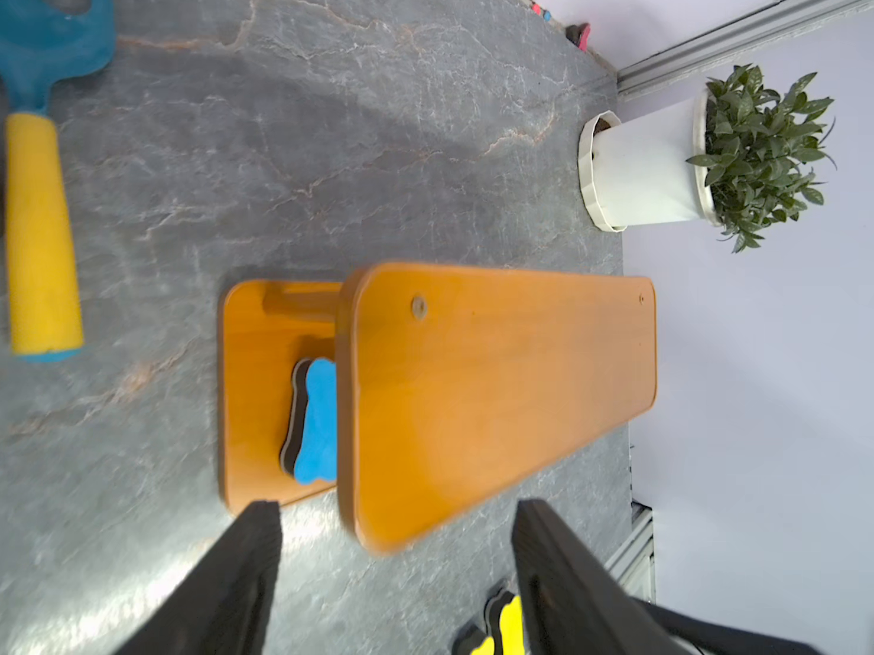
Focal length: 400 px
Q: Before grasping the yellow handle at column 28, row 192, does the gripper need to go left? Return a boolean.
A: true
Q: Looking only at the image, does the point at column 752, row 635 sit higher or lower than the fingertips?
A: lower
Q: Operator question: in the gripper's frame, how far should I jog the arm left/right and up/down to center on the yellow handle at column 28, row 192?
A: left by 157 mm, then up by 48 mm
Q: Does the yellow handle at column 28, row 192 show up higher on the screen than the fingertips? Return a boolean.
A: true
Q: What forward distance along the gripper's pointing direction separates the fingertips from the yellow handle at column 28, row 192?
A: 110 mm
